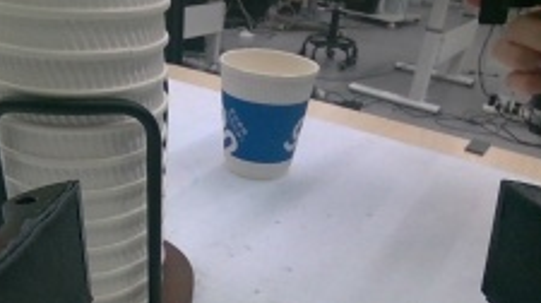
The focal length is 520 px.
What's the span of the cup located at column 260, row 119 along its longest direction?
10.9 centimetres.
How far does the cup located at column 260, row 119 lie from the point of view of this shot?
40.4 centimetres.
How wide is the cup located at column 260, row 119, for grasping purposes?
6.3 centimetres.
